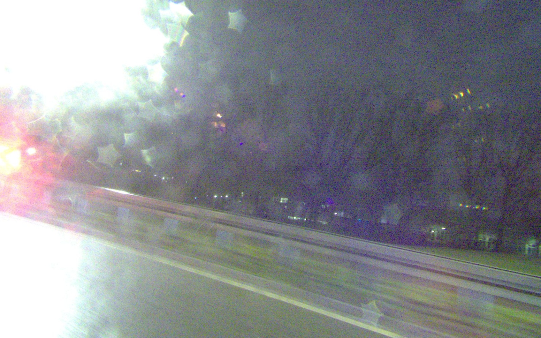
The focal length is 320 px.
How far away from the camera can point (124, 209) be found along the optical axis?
22.0 feet

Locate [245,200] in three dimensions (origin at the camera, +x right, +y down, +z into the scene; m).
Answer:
(-3.68, 4.64, 47.42)

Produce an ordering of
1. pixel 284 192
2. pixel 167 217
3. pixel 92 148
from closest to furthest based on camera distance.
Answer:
pixel 167 217, pixel 92 148, pixel 284 192

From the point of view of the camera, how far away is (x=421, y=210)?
141 feet

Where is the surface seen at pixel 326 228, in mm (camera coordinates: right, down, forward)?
(8358, 8488, 46109)

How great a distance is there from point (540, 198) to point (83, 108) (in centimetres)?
5903

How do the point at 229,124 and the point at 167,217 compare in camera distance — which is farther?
the point at 229,124

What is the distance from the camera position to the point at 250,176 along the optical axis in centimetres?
5047

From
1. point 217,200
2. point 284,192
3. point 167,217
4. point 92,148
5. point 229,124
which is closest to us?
point 167,217

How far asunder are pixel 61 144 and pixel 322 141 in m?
49.9

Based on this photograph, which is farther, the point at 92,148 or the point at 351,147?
the point at 351,147

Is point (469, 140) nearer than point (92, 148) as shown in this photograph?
No

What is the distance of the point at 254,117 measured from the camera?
56.4 metres

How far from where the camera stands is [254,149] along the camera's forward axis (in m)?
52.4

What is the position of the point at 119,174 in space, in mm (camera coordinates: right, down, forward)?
(-16423, 571, 34976)

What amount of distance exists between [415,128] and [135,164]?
60652mm

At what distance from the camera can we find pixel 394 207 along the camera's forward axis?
144ft

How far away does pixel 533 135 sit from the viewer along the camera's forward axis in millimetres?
60811

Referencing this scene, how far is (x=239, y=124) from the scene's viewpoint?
180ft

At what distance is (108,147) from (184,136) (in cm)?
1069

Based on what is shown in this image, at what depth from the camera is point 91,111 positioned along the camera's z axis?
36.3 metres

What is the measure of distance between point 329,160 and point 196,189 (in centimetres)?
2976

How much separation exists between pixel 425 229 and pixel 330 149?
23383 mm
